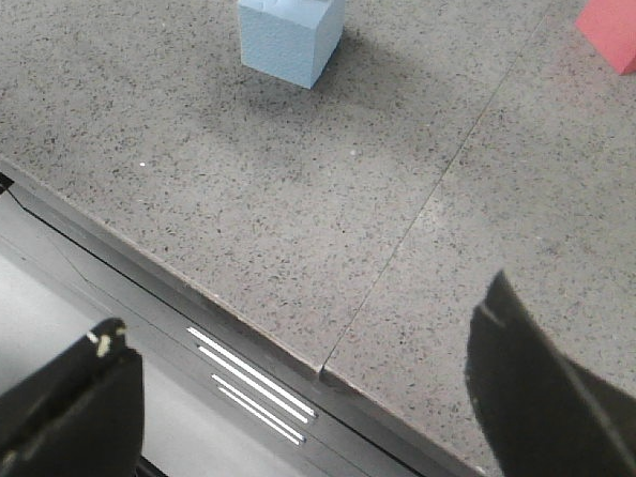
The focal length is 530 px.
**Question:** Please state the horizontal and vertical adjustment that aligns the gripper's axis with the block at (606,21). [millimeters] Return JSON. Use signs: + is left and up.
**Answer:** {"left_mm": -241, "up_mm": 61}

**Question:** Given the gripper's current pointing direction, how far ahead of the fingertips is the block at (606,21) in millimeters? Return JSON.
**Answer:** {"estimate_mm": 343}

